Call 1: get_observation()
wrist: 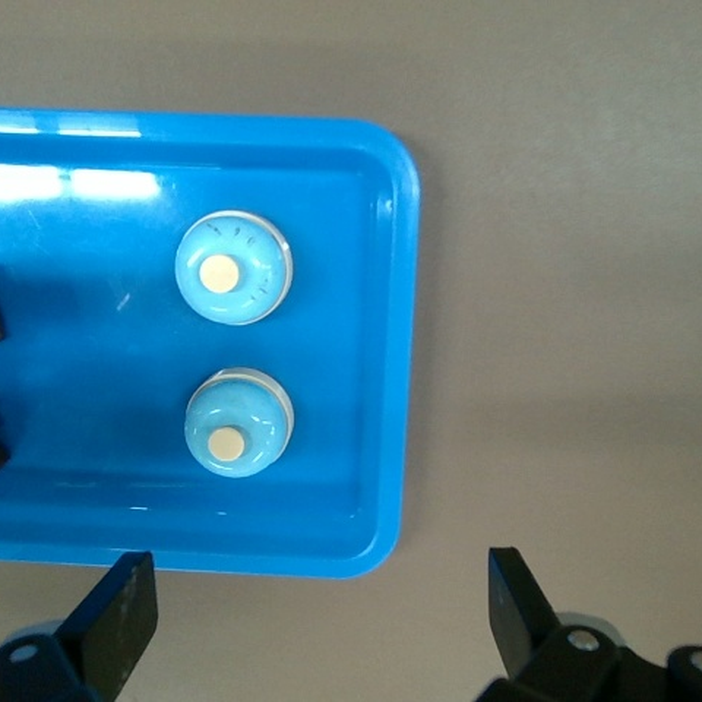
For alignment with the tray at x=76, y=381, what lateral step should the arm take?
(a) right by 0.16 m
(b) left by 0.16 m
b
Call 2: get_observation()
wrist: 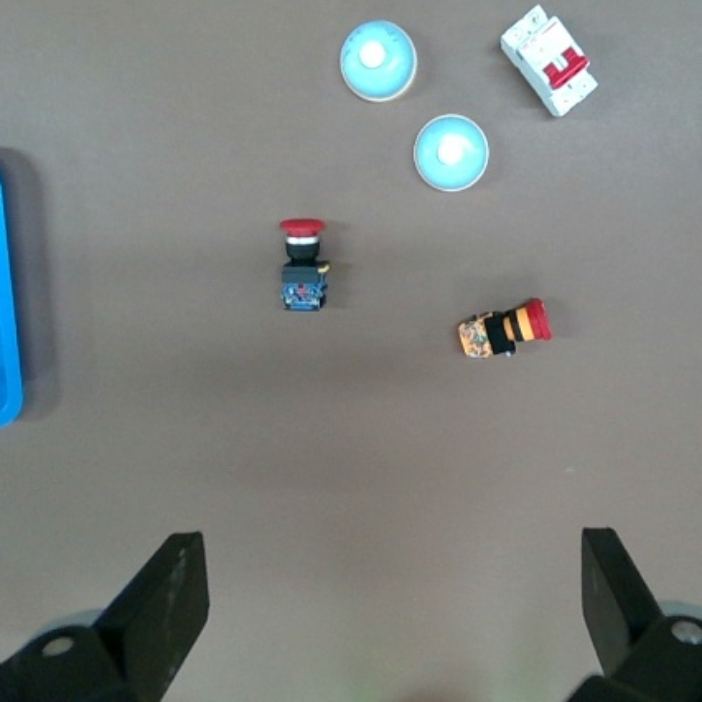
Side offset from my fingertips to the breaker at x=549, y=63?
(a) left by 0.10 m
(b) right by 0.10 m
b
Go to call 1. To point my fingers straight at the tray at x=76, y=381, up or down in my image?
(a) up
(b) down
a
